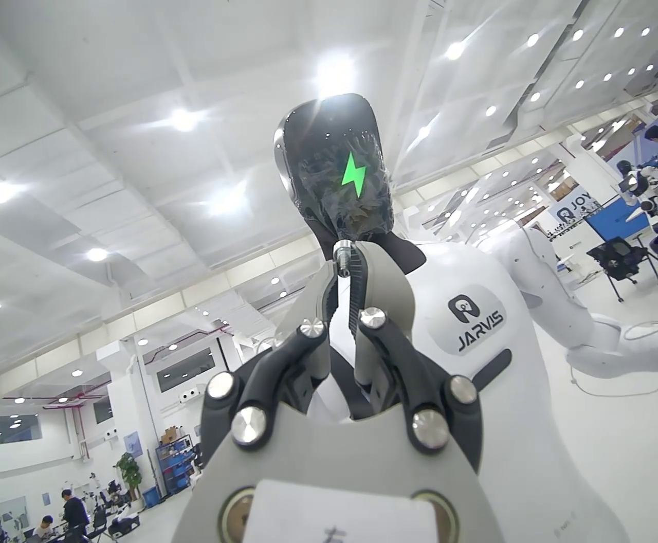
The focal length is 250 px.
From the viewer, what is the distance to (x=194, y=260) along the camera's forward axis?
4.804m

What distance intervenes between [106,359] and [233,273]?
2909 millimetres

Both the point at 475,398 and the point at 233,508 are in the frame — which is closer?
the point at 233,508

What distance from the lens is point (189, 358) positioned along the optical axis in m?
6.213

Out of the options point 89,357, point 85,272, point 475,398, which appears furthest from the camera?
point 89,357

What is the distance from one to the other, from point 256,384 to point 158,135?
410.4 cm

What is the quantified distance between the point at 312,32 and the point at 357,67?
30.12 inches

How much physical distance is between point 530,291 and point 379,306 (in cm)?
47.9

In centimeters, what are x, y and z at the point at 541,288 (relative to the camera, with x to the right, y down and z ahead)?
(36.9, 5.4, 43.6)

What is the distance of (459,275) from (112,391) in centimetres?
699.9

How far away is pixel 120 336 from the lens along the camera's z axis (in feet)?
14.901

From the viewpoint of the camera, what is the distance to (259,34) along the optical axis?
2.670 metres

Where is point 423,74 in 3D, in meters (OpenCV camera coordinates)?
(1.319, -2.767, 3.640)

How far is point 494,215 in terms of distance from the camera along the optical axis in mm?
6792

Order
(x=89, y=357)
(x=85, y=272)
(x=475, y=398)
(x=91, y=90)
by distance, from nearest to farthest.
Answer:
(x=475, y=398)
(x=91, y=90)
(x=85, y=272)
(x=89, y=357)

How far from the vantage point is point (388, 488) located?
0.049 m

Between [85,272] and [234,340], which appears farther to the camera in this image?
[234,340]

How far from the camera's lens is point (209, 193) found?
3986mm

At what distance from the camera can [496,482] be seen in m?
0.283

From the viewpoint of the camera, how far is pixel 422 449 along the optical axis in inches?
2.13

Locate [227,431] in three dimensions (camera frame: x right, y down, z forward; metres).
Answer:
(-0.028, 0.045, 0.062)

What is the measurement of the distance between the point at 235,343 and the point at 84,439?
3914mm

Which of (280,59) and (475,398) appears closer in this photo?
(475,398)
